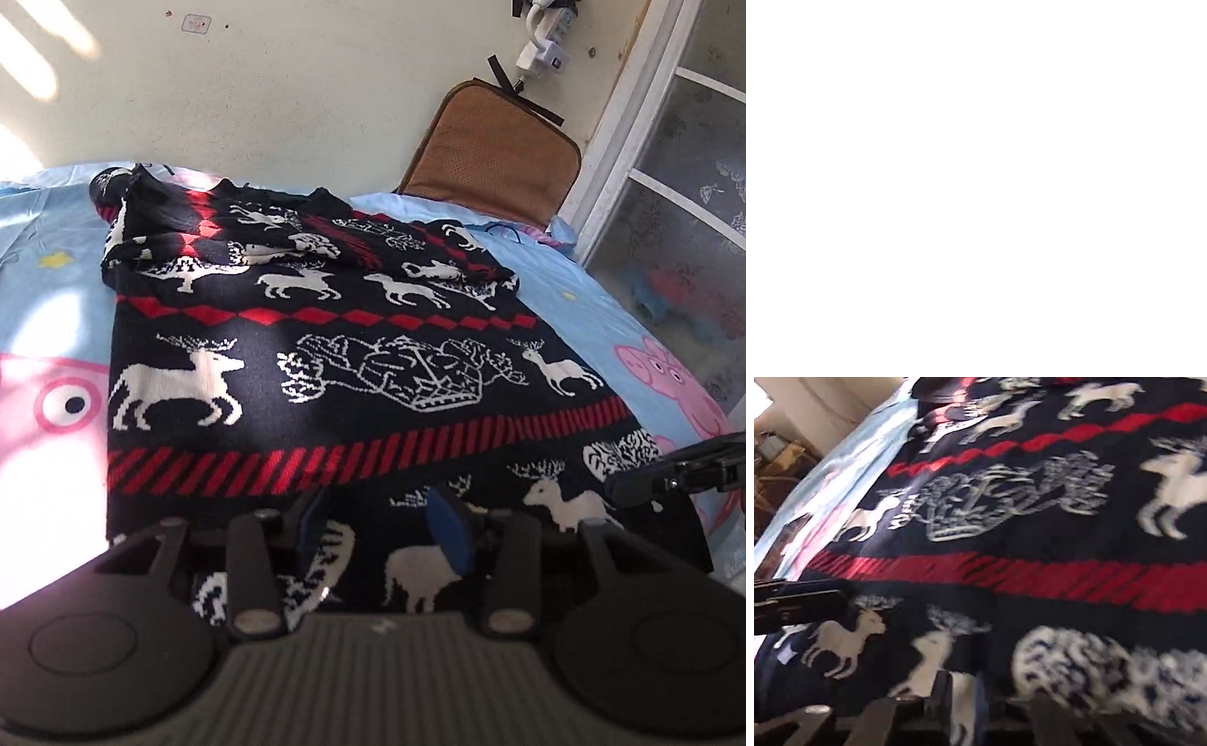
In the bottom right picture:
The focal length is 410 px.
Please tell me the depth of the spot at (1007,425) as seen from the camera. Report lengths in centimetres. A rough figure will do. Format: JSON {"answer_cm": 28}
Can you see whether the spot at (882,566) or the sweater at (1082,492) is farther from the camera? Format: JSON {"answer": "spot at (882,566)"}
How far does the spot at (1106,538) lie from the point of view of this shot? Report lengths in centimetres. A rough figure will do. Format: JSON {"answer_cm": 15}
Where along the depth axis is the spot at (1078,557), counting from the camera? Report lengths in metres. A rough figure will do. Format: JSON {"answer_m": 0.16}
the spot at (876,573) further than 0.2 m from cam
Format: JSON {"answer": true}
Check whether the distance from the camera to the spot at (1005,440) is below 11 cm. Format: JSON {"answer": false}
